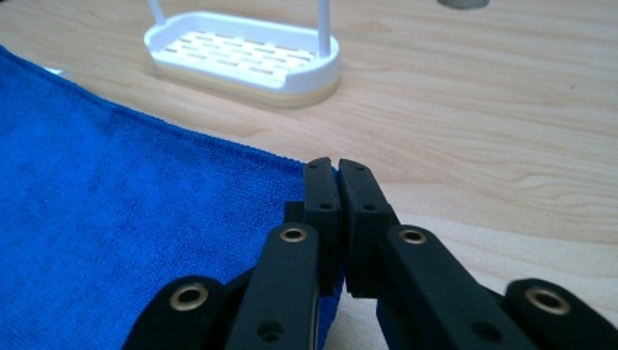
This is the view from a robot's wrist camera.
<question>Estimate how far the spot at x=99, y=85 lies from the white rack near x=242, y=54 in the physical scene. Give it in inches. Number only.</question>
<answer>4.9</answer>
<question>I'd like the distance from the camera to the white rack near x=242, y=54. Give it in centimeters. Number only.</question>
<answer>25.1</answer>
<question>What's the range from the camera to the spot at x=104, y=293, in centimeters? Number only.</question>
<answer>13.3</answer>
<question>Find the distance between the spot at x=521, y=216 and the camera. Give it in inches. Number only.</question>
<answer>6.0</answer>
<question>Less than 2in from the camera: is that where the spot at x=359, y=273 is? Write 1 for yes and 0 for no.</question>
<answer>0</answer>
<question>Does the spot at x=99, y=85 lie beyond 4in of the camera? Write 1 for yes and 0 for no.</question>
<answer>1</answer>
